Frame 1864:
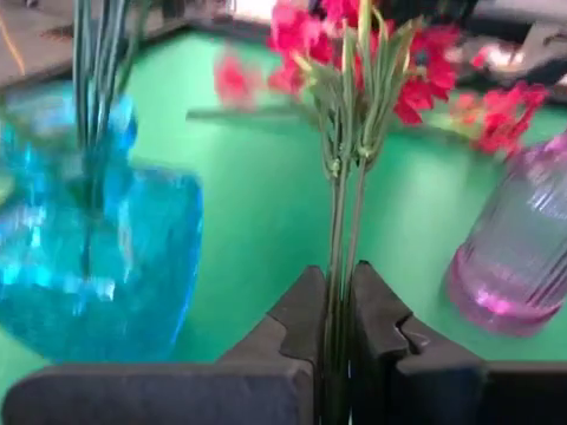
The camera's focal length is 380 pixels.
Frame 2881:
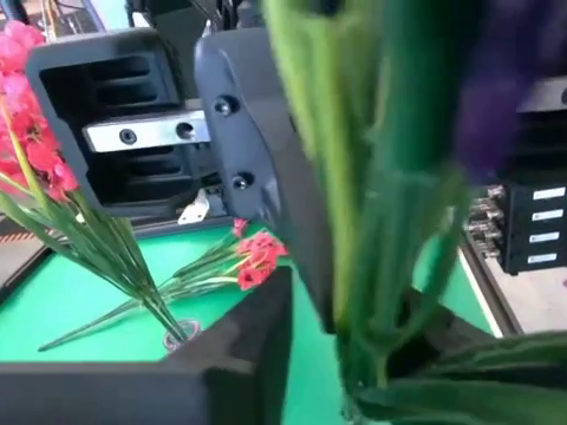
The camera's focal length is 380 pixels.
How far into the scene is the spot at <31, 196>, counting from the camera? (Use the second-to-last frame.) From the lens, the spot at <31, 196> is about 126 mm away.
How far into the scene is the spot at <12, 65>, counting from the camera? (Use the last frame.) The estimated depth of the spot at <12, 65> from the camera is 180 mm.
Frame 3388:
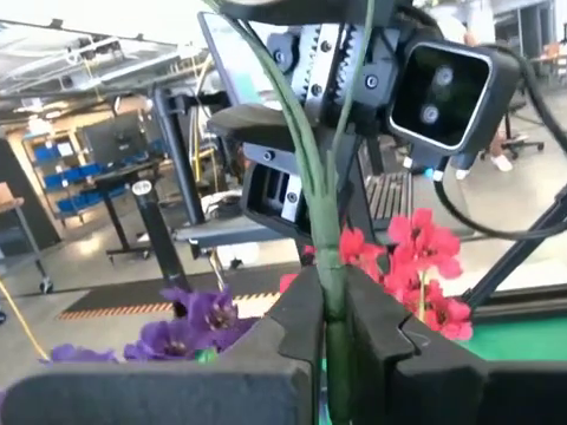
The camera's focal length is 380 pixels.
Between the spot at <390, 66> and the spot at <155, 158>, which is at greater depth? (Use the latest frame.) Comparing the spot at <155, 158> and the spot at <390, 66>, the more distant object is the spot at <155, 158>.
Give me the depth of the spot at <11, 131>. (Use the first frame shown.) The depth of the spot at <11, 131> is 114 mm.
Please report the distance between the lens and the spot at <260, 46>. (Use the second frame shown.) The spot at <260, 46> sits 96 mm from the camera.
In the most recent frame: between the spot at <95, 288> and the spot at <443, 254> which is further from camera Of the spot at <95, 288> and the spot at <443, 254>, the one sitting further away is the spot at <95, 288>.
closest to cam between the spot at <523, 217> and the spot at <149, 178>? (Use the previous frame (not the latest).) In the comparison between the spot at <523, 217> and the spot at <149, 178>, the closer to the camera is the spot at <149, 178>.
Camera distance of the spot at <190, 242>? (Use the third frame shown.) The depth of the spot at <190, 242> is 1101 mm.
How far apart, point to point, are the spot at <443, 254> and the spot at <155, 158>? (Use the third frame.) Measured point to point, the spot at <443, 254> and the spot at <155, 158> are 4195 mm apart.
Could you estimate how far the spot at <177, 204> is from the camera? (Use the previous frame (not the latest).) The spot at <177, 204> is at a depth of 140 mm.
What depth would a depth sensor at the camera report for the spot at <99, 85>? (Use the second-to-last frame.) The spot at <99, 85> has a depth from the camera of 128 mm.
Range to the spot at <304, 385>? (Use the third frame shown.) The distance between the lens and the spot at <304, 385> is 35 mm.
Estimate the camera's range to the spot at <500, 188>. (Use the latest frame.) Measured from the camera, the spot at <500, 188> is 3241 mm away.
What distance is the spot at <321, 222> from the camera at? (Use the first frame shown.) The estimated depth of the spot at <321, 222> from the camera is 285 mm.
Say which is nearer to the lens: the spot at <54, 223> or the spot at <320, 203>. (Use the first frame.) Between the spot at <54, 223> and the spot at <320, 203>, the one more in the foreground is the spot at <54, 223>.
